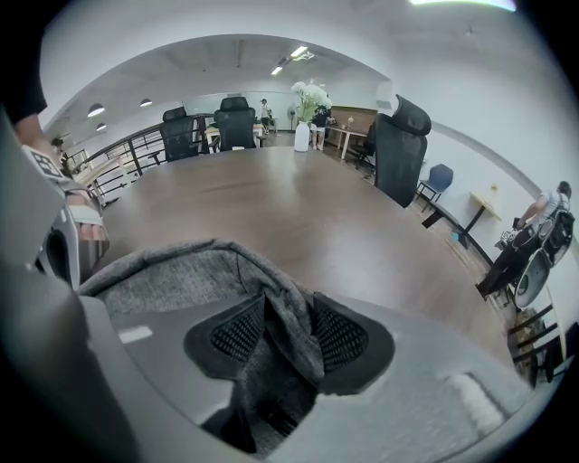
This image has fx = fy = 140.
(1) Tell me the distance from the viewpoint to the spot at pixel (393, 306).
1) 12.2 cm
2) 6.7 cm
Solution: 1
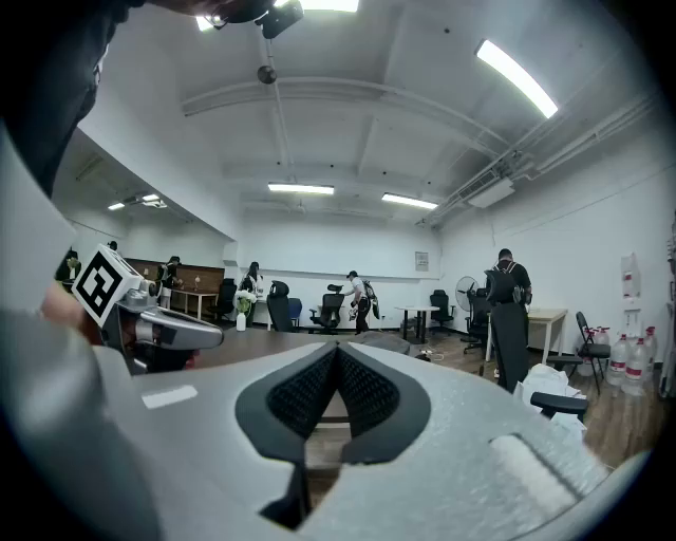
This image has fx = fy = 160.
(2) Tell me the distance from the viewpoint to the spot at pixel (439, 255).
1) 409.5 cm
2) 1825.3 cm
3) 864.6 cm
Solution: 1
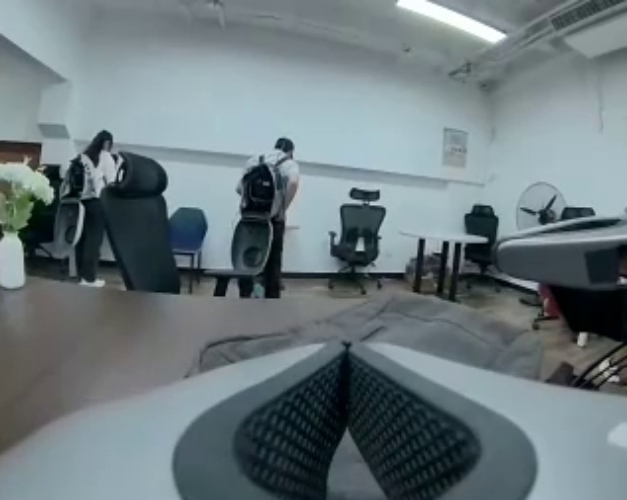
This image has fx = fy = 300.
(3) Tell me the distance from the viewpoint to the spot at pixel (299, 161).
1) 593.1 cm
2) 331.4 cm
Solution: 2
